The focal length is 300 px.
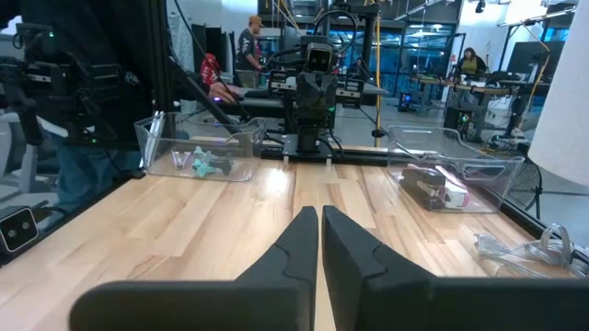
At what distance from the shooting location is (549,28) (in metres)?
4.45

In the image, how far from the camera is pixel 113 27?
0.76m

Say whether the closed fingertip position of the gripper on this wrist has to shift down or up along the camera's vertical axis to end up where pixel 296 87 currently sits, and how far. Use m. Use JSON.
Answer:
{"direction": "up", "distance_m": 0.170}

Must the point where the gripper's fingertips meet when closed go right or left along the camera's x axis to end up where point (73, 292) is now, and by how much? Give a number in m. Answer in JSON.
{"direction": "left", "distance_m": 0.245}

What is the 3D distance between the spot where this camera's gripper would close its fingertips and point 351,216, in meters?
0.41

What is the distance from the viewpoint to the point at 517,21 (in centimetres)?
465.3

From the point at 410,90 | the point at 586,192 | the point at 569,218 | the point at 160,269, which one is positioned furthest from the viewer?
the point at 410,90

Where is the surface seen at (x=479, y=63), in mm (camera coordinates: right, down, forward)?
(2856, -1572, 4497)

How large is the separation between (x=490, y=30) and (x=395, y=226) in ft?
19.03

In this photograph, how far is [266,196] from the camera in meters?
0.57

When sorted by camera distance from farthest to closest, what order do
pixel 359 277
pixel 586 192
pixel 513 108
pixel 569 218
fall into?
pixel 513 108 > pixel 586 192 > pixel 569 218 > pixel 359 277

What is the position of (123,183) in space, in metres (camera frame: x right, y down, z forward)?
(-0.332, 0.032, 0.586)

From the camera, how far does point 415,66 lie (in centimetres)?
517.9

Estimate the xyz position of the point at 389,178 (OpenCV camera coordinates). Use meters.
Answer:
(0.226, 0.027, 0.691)

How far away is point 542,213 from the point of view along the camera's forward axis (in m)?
2.51

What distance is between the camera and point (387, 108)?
552.7 centimetres

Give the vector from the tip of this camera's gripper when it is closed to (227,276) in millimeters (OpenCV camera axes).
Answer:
(-87, 111, 244)

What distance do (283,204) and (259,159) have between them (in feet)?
0.69

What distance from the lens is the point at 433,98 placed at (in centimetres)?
539.2

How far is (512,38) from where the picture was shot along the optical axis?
15.388 ft

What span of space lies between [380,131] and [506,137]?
4.17 metres

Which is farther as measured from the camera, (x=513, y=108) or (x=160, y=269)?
(x=513, y=108)

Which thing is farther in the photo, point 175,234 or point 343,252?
point 175,234

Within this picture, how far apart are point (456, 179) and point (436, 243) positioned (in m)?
0.15

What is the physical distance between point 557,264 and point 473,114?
5428 millimetres

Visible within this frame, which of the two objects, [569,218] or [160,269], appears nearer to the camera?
[160,269]

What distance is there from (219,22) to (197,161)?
4.37m
